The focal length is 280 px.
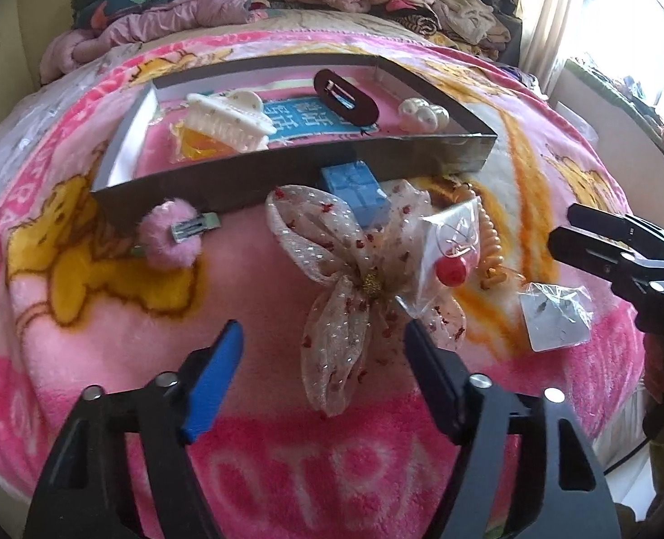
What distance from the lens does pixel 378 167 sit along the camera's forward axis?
0.17 m

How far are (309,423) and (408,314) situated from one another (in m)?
0.07

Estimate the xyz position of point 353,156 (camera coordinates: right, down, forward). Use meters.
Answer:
(0.013, -0.068, 0.159)

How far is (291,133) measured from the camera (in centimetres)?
20.7

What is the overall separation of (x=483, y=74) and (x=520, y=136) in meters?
0.35

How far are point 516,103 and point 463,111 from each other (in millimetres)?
330

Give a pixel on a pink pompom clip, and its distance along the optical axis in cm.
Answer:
[170,238], 11.8 cm

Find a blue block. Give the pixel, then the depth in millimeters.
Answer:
[359, 190], 145 millimeters

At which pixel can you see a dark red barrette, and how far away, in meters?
[345, 97], 0.228 meters

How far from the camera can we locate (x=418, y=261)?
0.11 m

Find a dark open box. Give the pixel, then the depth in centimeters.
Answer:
[296,172], 15.5 centimeters

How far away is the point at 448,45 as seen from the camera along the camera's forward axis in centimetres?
112.2

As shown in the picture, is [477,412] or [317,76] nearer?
[477,412]

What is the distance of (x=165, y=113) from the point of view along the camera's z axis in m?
0.23

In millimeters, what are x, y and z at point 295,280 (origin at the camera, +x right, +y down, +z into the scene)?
(-19, 6, 145)

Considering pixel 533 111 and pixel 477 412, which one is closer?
pixel 477 412

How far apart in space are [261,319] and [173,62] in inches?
22.08

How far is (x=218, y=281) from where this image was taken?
14.0cm

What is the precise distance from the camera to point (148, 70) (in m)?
0.34

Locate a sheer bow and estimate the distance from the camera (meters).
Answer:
[345, 280], 0.118 meters

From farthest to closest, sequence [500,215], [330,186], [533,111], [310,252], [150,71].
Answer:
[533,111], [150,71], [500,215], [330,186], [310,252]

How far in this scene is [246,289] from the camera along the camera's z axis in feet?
0.46

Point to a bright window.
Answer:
(617, 13)
